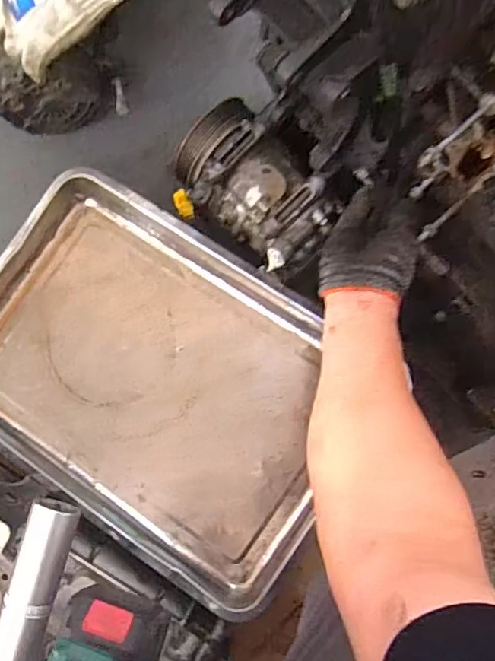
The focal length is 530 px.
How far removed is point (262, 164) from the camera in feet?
2.13

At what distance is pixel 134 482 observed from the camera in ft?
2.05

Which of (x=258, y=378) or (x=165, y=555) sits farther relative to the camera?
(x=258, y=378)

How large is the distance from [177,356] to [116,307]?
102 millimetres

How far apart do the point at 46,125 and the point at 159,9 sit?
8.44 inches

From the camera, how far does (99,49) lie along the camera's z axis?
27.24 inches

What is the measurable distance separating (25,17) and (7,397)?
1.362 feet

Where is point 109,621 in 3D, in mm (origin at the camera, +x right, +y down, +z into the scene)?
(-101, 214, 358)

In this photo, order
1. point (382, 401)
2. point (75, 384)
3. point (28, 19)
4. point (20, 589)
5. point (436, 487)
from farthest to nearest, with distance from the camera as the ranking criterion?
point (75, 384), point (28, 19), point (382, 401), point (436, 487), point (20, 589)

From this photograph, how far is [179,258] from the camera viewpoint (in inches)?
27.32

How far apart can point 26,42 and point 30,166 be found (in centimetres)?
20.3

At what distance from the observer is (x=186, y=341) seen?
2.220ft

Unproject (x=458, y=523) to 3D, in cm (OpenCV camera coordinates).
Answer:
(13.6, 12.9, 35.8)

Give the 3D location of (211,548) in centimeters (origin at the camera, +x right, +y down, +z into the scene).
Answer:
(-4.3, 26.1, 60.8)

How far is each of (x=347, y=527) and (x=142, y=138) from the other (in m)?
0.64

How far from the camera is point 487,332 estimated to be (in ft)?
2.17

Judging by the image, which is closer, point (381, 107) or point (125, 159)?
point (381, 107)

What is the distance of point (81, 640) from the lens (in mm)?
346

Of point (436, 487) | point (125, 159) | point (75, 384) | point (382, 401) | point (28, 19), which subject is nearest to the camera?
point (436, 487)

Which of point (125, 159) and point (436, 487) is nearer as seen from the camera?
point (436, 487)

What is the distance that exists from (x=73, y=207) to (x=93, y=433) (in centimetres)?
29.7

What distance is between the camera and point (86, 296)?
0.69 meters

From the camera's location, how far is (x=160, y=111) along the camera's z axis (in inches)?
31.91
